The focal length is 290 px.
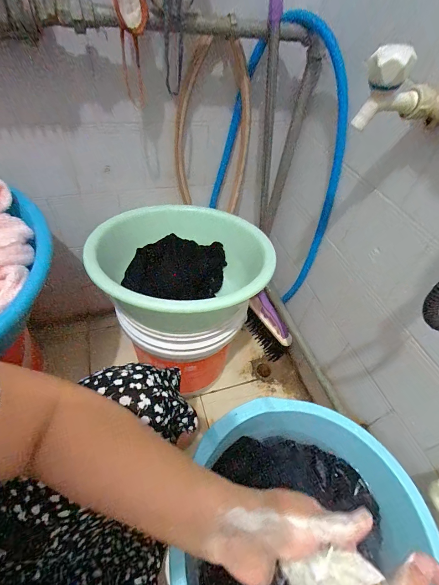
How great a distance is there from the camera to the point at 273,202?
77.5 centimetres

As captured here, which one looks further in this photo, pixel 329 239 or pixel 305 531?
pixel 329 239

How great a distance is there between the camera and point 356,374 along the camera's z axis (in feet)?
2.145

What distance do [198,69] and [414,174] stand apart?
0.412 m

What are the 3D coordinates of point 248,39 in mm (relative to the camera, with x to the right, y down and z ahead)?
(53, -461, 531)

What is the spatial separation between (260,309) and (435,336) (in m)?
0.491

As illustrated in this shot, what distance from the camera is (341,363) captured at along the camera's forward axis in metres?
0.690

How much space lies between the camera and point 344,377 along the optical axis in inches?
27.19

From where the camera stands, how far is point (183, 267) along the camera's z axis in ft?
2.150

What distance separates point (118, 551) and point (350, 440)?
403mm

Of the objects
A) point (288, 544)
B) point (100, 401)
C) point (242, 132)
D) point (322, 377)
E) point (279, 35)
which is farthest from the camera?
point (322, 377)

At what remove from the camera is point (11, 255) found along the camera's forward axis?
43.4 centimetres

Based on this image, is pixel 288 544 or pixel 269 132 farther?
pixel 269 132

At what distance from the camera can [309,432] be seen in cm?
50.8

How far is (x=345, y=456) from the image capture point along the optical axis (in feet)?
1.654

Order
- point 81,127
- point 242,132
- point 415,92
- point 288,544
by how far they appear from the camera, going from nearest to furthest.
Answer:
point 288,544 < point 415,92 < point 81,127 < point 242,132

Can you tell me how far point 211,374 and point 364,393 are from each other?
0.379 m

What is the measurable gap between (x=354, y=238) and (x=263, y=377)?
51.4 centimetres

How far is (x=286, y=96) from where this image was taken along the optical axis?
0.590 m

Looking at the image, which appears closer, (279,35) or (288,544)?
(288,544)

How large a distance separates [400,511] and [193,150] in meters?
0.767

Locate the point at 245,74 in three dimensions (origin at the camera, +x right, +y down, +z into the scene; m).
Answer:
(0.051, -0.424, 0.569)

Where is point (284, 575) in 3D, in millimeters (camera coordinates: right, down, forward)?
(54, 236, 245)
